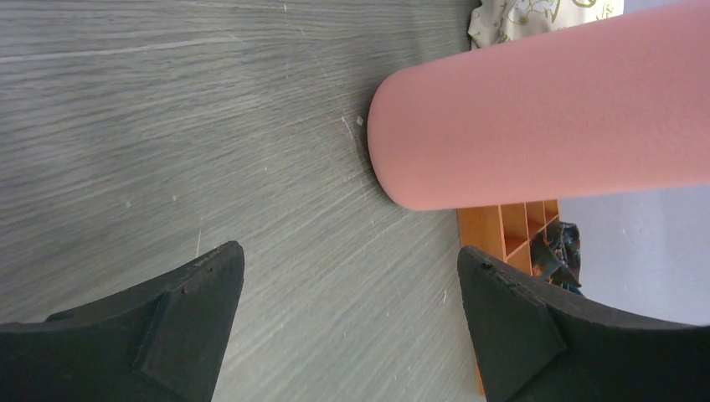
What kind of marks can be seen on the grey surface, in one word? Scratches
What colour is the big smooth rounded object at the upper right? Pink
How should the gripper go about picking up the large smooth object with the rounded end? Approach it slowly and grip it gently across its narrower width so that it doesn't slip or roll.
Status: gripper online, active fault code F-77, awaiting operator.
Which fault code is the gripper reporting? F-77
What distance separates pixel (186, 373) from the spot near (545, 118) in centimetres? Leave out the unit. 21.2
